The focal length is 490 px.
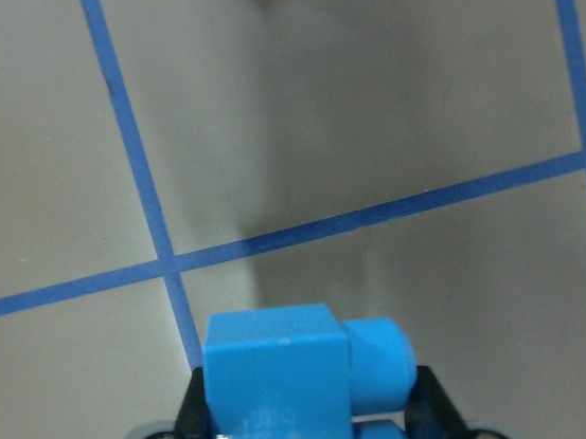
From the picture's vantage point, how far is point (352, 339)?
0.436 ft

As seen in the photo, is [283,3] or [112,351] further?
[112,351]

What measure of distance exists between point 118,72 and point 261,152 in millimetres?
87

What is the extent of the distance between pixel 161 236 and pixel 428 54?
0.172 meters

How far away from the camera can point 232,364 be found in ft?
0.404

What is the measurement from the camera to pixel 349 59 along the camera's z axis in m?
0.256

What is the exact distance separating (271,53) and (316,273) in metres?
0.120

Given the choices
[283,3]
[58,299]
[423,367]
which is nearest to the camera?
[423,367]

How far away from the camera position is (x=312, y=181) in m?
0.264

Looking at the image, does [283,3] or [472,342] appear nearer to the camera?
[283,3]

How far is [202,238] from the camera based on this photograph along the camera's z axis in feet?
0.882

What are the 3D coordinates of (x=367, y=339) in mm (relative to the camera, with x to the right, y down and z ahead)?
(20, 32, 134)

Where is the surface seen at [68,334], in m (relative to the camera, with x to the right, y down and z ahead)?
(-0.127, 0.066, 0.276)

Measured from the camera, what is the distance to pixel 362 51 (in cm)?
25.6

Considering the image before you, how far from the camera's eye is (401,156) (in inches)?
10.34

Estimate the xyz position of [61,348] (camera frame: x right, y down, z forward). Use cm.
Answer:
(-13.2, 7.4, 27.7)

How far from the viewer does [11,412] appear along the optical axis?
0.282 meters

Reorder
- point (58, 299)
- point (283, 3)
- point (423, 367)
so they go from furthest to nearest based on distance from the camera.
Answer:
point (58, 299), point (283, 3), point (423, 367)

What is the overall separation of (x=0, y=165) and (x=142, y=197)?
0.080 meters

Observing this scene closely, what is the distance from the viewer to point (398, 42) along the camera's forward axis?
0.836ft

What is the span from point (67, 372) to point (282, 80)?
0.204 m

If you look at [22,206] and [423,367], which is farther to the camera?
[22,206]

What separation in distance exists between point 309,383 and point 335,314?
152mm
